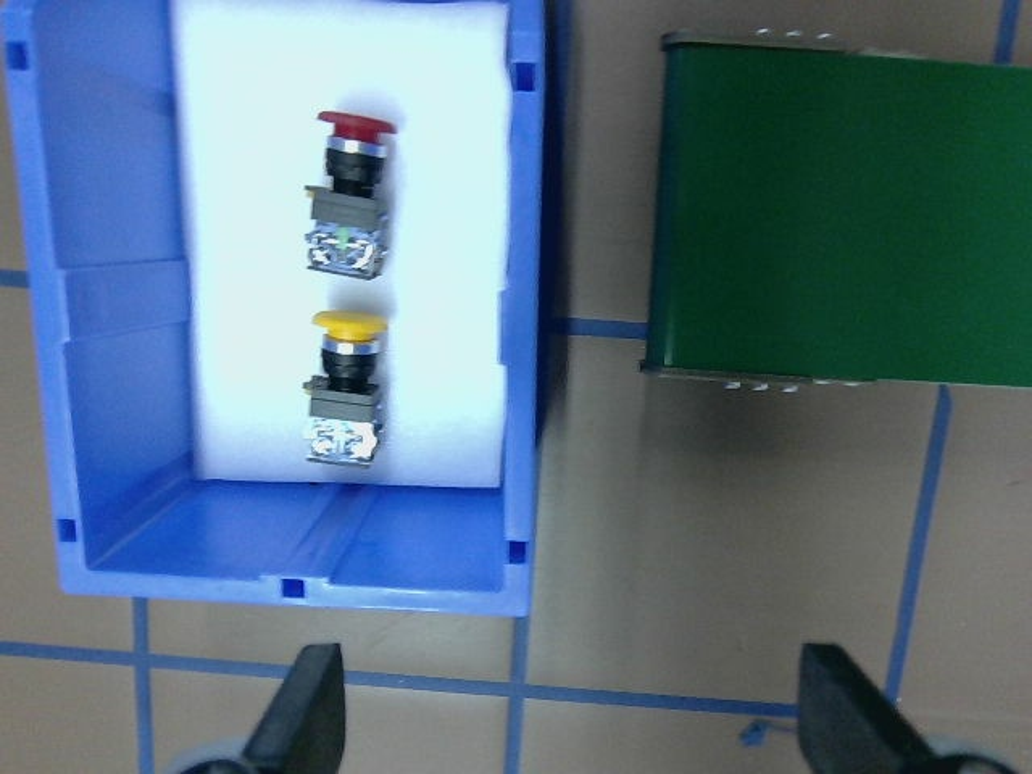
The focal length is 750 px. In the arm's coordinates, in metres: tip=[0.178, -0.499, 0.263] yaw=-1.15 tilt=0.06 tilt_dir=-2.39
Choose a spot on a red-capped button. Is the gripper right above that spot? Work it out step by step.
Red-capped button: at (349, 128)
Spot straight below the gripper: (536, 411)
Gap right in the picture: about -0.092 m
Gap up in the picture: about 0.151 m
Picture right, in the arm's axes = (cos(yaw), sin(yaw)) = (cos(-1.15), sin(-1.15)) = (0.408, -0.913)
Picture up, in the arm's axes = (-sin(yaw), cos(yaw)) = (0.913, 0.408)
Move = gap right * picture right + gap up * picture up = -0.092 * (0.408, -0.913) + 0.151 * (0.913, 0.408) = (0.100, 0.146) m
New position = tip + move = (0.178, -0.499) + (0.100, 0.146) = (0.278, -0.353) m
Distance to move = sqrt(0.100^2 + 0.146^2) = 0.177 m
Lined up (within 0.02 m)? 0.177 >= 0.02, so no
